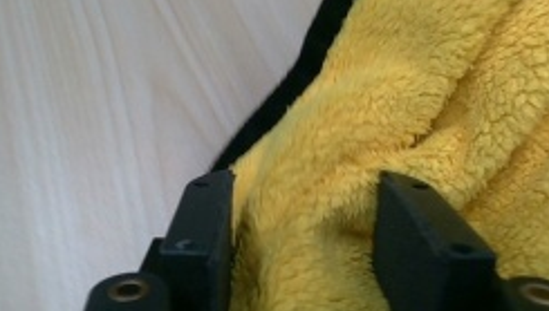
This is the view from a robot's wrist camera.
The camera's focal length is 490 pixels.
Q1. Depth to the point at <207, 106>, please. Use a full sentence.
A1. The point at <207, 106> is at a depth of 15.6 centimeters.

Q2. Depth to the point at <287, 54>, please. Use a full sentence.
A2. The point at <287, 54> is at a depth of 16.7 centimeters.

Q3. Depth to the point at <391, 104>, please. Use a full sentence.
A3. The point at <391, 104> is at a depth of 10.1 centimeters.

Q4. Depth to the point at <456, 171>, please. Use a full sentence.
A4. The point at <456, 171> is at a depth of 9.8 centimeters.

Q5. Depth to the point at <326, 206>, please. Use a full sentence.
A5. The point at <326, 206> is at a depth of 10.0 centimeters.

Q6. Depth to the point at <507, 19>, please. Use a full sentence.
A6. The point at <507, 19> is at a depth of 11.6 centimeters.

